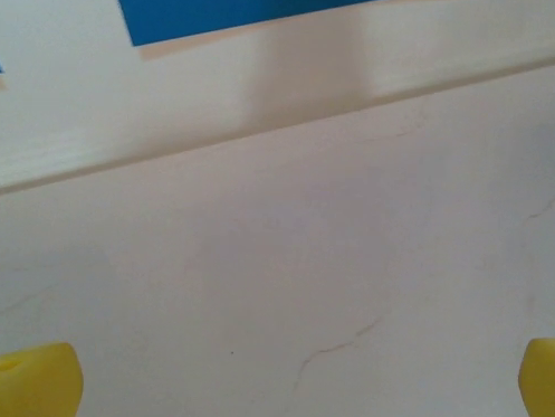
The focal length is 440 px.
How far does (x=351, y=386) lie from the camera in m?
0.311

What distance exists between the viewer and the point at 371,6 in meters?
0.484

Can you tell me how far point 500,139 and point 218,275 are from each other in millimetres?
351

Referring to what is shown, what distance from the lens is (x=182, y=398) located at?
0.316 meters

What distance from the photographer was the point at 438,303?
35.2cm

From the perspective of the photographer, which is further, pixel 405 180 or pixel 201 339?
pixel 405 180

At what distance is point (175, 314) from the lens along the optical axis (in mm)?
366

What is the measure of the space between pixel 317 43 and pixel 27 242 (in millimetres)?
371

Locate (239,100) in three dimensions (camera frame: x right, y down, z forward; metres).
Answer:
(-0.044, -0.127, 0.516)

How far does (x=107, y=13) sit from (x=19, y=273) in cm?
25.7

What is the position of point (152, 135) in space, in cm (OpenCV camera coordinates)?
(-14.5, -8.5, 51.3)

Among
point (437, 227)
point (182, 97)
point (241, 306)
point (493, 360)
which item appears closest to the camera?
point (493, 360)

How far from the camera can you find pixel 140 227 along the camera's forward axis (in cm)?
44.1

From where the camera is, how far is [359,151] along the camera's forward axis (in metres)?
0.495

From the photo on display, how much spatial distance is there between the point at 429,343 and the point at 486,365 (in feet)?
0.135

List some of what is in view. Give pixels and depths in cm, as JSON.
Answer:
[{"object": "pale cream tabletop", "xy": [325, 268], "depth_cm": 38.6}]

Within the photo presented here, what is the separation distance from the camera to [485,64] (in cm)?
58.3

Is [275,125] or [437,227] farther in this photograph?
[275,125]
